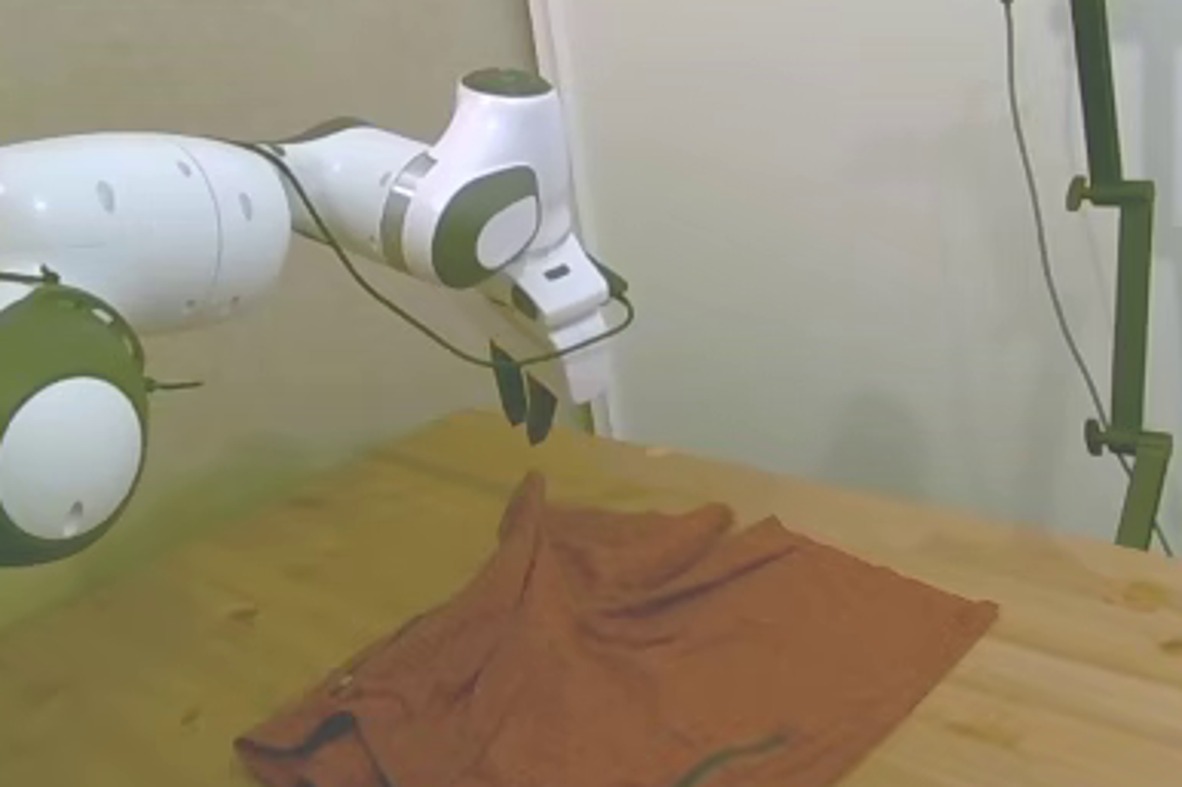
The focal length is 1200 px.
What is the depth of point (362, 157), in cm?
86.4
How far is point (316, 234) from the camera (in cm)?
88.1
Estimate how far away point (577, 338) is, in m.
0.940
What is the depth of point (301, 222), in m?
0.867
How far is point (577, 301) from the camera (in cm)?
93.0
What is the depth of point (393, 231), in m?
0.840
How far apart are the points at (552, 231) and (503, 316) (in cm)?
10.6
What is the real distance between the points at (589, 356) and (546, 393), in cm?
11.2
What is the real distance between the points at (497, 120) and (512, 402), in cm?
30.9
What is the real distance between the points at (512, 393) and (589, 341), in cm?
15.5
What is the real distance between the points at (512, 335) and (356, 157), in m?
0.218
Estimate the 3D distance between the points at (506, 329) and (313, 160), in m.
0.232
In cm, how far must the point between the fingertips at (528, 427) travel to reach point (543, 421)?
2.7
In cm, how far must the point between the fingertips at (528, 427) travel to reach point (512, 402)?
3.0
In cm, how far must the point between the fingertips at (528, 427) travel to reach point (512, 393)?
4.0
